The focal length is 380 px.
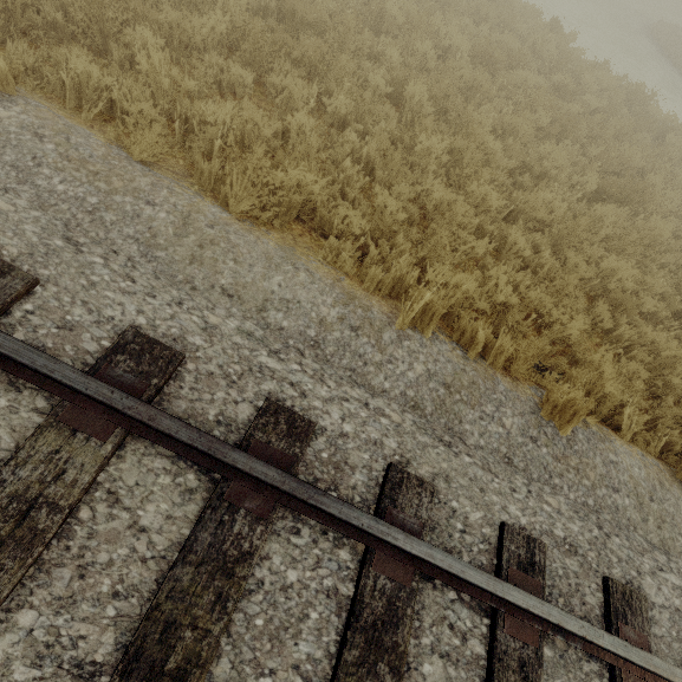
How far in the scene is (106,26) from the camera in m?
4.36

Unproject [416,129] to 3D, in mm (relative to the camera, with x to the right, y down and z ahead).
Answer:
(1089, -3037, 5435)

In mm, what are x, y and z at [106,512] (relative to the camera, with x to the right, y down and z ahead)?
(-1233, 904, 2000)

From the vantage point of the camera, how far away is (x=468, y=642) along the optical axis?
237 centimetres

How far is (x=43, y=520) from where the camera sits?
1.85 m

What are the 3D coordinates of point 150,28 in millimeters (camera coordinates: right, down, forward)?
(-2311, -3793, 4635)

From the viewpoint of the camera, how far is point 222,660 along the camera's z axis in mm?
1901

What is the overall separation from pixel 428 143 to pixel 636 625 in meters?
5.65

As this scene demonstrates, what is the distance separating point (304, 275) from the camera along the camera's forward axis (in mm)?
3453

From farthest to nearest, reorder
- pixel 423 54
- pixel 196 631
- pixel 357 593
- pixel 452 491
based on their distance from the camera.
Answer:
pixel 423 54 > pixel 452 491 > pixel 357 593 > pixel 196 631

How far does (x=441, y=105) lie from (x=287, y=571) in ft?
24.0

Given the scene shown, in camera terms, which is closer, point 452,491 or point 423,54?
point 452,491

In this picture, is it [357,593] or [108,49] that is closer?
[357,593]

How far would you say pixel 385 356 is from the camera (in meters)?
3.36

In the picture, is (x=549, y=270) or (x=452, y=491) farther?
(x=549, y=270)

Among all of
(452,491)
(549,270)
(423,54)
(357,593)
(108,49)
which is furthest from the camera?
(423,54)

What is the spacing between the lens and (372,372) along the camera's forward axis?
323cm

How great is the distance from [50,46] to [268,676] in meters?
6.27

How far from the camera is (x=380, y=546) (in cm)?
236

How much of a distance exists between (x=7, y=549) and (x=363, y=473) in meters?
1.90

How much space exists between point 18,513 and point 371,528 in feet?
5.91

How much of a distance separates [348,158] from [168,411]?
3829mm

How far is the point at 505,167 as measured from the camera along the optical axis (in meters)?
6.51
